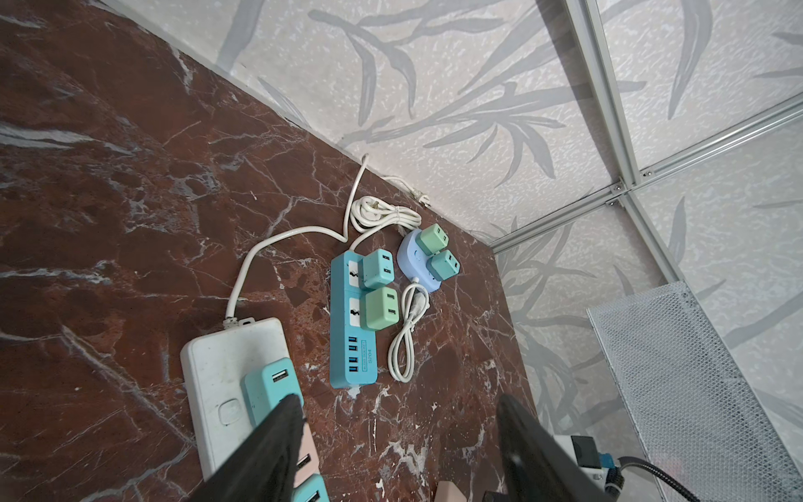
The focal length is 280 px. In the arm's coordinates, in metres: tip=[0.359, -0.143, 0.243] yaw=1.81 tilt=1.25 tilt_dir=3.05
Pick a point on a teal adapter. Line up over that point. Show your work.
Teal adapter: pixel (272, 382)
Where the gripper would land: (188, 453)
Error right in the picture ≈ 0.021 m
Error up in the picture ≈ 0.039 m
Picture right, in the arm's axes = (cos(yaw), sin(yaw)) = (cos(1.81), sin(1.81)) = (-0.237, 0.972)
Picture up, in the arm's axes = (-sin(yaw), cos(yaw)) = (-0.972, -0.237)
Move = error right × picture right + error up × picture up = 0.021 × (-0.237, 0.972) + 0.039 × (-0.972, -0.237) = (-0.043, 0.011) m
Goal = tip + move = (0.359, -0.143) + (-0.043, 0.011) = (0.316, -0.132) m
Length of the move = √((-0.043)² + 0.011²) = 0.044 m
Lined up before moving (within 0.02 m)? 0.044 ≥ 0.02, so no
